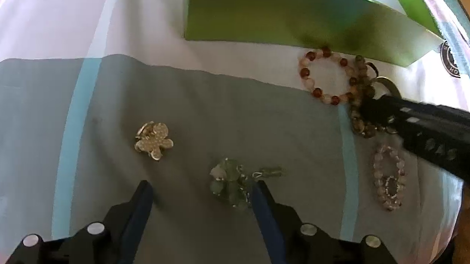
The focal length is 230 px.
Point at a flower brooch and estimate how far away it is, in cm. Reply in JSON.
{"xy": [155, 140], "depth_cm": 13.4}
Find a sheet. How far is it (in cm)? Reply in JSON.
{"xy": [14, 114], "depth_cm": 13.2}
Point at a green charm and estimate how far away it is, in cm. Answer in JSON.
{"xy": [231, 185], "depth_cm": 13.9}
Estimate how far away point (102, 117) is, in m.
0.14
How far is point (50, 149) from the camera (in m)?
0.13
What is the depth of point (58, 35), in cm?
15.2
